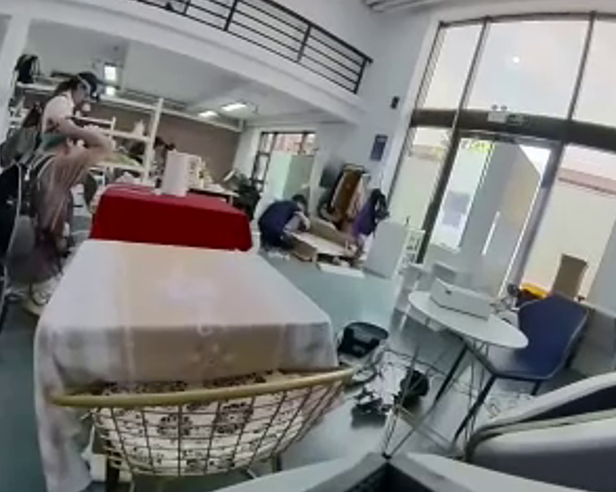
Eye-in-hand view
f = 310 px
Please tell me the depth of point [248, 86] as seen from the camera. Measured from the camera, point [248, 86] is 4.91 m away.
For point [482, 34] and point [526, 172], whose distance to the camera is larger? Looking at point [482, 34] and point [526, 172], the one further back is point [482, 34].
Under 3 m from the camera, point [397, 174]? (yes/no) no
